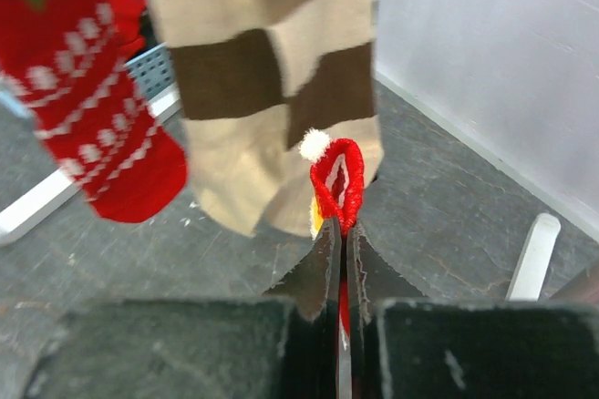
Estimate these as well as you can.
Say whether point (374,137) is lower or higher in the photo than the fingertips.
higher
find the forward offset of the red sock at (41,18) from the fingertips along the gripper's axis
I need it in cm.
approximately 10.8 centimetres
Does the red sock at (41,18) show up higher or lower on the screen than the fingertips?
higher
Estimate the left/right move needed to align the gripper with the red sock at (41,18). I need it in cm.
15.5 centimetres to the left
